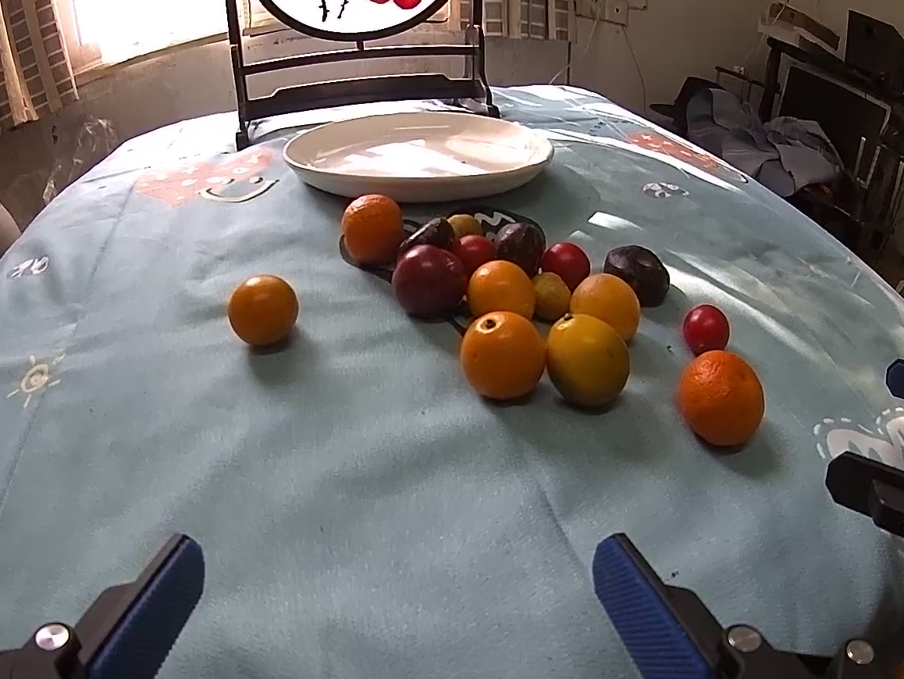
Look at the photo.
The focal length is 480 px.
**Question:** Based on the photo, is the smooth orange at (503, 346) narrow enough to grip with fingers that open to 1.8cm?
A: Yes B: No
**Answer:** B

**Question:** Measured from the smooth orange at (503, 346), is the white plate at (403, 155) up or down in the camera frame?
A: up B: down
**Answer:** A

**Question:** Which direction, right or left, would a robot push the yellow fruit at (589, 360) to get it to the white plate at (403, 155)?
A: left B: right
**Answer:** A

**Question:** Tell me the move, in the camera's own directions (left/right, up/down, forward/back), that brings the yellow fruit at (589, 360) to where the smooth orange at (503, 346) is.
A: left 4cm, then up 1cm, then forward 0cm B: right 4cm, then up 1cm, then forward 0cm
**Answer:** A

